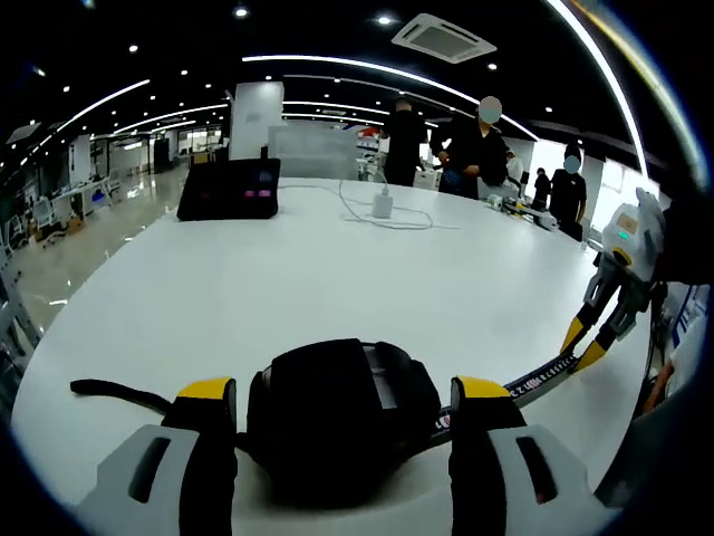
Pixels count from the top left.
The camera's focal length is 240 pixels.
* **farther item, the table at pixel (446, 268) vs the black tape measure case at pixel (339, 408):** table
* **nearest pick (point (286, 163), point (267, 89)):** point (286, 163)
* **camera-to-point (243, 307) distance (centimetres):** 22.5
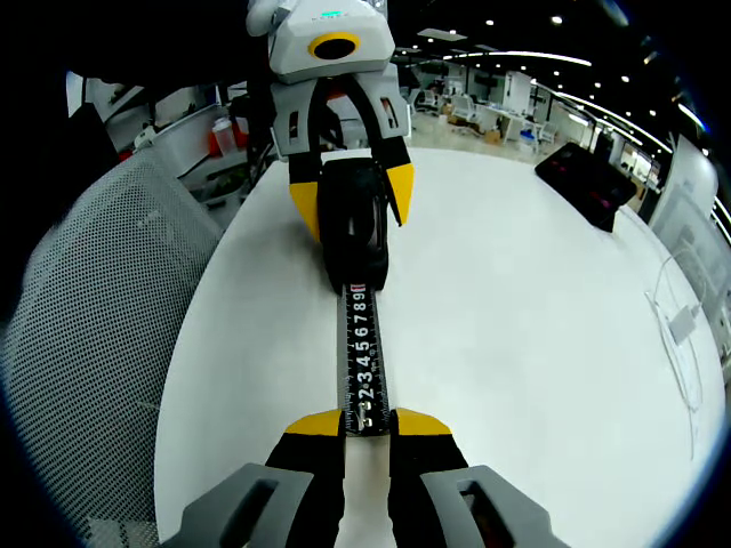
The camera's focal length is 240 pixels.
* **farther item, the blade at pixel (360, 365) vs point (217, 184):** point (217, 184)
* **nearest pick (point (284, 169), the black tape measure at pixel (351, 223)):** black tape measure at pixel (351, 223)
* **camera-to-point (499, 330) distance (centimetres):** 15.9
